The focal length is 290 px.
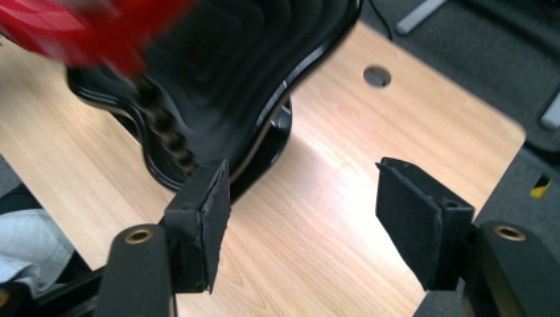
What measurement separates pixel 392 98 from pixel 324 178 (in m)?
0.191

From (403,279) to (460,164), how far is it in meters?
0.199

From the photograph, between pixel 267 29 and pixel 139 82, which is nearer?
pixel 139 82

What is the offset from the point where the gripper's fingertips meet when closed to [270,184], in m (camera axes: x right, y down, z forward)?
(-0.022, 0.031, 0.304)

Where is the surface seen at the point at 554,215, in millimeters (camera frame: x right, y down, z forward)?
(1033, 217, 1075)

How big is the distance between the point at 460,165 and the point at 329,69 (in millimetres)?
261

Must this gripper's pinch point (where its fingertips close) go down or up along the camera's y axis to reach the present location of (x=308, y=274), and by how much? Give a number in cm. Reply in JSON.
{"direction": "down", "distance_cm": 14.3}

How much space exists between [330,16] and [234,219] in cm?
27.5

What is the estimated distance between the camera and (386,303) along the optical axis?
35.7 centimetres

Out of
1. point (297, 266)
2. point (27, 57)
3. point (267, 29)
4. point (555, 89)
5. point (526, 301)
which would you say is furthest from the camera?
point (555, 89)

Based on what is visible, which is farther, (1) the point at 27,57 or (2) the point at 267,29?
(1) the point at 27,57

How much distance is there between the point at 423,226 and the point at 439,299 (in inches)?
42.79

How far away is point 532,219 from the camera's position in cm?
106.7

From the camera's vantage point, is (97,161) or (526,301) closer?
(526,301)

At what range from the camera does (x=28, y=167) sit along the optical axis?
416mm

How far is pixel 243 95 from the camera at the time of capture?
29.6 cm

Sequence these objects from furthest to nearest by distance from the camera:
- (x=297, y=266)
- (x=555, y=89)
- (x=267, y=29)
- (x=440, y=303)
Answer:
(x=555, y=89) > (x=440, y=303) > (x=297, y=266) > (x=267, y=29)

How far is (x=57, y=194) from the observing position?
400 mm

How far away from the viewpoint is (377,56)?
20.43 inches

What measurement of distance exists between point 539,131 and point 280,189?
4.573 feet

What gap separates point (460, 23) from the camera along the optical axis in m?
1.494

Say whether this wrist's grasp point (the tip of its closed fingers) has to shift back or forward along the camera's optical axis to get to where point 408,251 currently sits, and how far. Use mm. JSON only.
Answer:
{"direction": "back", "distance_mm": 29}

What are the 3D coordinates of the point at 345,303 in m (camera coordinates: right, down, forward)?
(0.082, 0.181, 0.357)

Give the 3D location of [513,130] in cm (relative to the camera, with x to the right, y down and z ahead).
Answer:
(38.0, -4.6, 46.3)

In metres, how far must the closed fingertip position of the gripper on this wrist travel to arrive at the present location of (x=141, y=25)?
0.090

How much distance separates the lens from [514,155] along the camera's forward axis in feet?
1.458

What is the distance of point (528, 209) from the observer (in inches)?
42.62
